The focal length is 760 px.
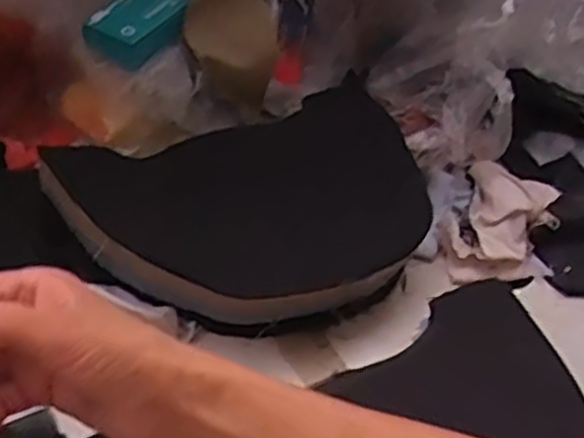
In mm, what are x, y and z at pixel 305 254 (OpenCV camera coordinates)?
(10, 27, 585)

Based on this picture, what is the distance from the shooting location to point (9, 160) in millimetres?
630

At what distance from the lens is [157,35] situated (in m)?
0.673

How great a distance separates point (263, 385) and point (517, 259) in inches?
13.79

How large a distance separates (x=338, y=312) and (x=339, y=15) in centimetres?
32.7

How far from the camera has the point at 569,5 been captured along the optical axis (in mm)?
679

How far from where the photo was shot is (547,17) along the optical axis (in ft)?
2.244

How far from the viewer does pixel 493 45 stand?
0.651 metres

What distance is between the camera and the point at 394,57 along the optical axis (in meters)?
0.718

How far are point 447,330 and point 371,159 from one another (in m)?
0.174

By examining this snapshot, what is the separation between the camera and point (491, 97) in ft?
2.214

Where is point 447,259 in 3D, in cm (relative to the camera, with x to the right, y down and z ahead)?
(12.7, 3.4, 63.3)

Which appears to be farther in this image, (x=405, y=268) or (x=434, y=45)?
(x=434, y=45)

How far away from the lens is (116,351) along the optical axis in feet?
1.053

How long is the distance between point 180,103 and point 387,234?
22.2cm

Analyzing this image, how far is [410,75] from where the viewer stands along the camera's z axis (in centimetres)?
71.5

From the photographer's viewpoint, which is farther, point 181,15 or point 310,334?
point 181,15

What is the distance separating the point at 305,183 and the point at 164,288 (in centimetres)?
15.4

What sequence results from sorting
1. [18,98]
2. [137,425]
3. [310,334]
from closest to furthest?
[137,425] < [310,334] < [18,98]

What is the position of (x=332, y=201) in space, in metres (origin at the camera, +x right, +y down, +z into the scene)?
(0.032, -0.014, 0.610)

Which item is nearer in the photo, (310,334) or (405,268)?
(310,334)

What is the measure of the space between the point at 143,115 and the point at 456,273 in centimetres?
29.5

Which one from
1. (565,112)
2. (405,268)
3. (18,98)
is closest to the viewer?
(405,268)
